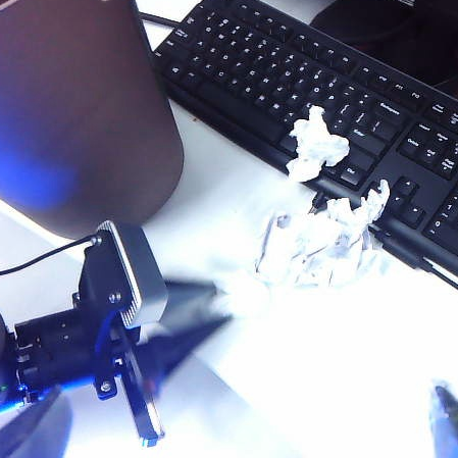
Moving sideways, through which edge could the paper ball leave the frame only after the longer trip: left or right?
Left
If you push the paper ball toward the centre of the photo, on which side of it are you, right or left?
Right
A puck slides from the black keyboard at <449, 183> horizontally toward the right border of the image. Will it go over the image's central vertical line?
No
